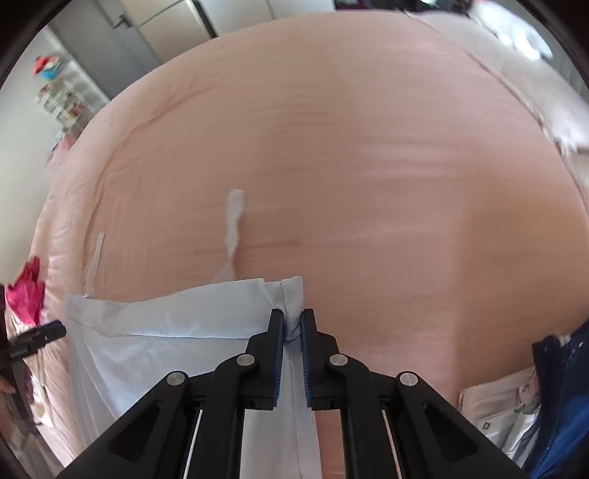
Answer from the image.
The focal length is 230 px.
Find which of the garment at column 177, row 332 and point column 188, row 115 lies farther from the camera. point column 188, row 115
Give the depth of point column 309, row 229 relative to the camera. 13.8 centimetres
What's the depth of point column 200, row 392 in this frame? 5.9 centimetres
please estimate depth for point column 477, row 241 11.2 centimetres
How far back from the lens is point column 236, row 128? 18.3 centimetres
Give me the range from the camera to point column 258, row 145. 16.9 centimetres
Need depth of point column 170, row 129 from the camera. 21.5 centimetres
